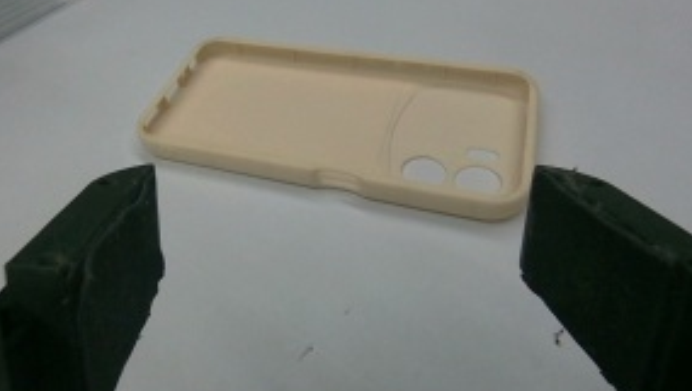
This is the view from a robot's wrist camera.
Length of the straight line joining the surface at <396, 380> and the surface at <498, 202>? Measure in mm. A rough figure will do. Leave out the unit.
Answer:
73
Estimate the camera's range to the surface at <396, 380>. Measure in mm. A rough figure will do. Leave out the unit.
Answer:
163
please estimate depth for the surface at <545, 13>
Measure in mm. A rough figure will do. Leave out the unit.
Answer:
284
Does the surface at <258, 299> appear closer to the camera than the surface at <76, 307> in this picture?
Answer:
No.
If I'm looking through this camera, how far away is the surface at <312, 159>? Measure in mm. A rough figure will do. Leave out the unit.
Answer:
223
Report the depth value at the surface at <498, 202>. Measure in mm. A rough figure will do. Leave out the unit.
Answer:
196
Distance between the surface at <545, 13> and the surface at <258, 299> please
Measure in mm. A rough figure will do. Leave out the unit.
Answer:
215
